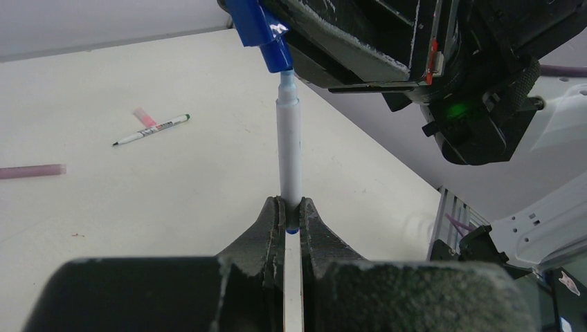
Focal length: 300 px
What's the distance to point (267, 267) from the camera position? Answer: 7.5 cm
hey which is further back, point (285, 120) or point (129, 39) Answer: point (129, 39)
distance from camera to point (214, 107)? Answer: 56.7 cm
